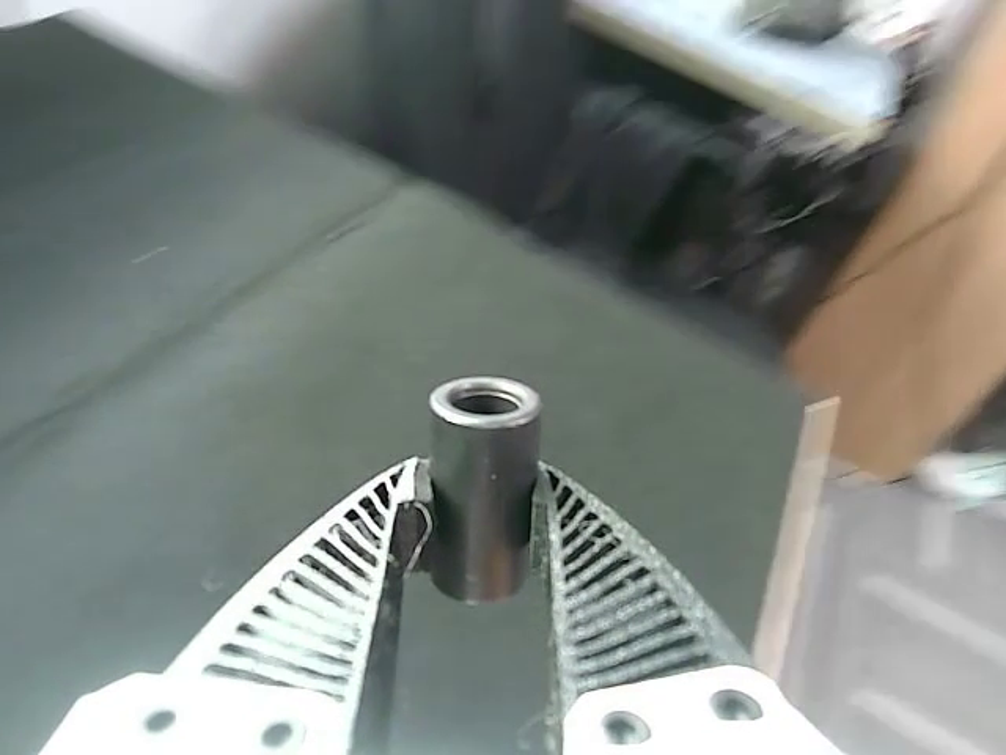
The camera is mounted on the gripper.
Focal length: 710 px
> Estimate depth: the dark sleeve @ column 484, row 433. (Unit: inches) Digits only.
4.7
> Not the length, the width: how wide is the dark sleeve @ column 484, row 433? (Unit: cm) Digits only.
1.8
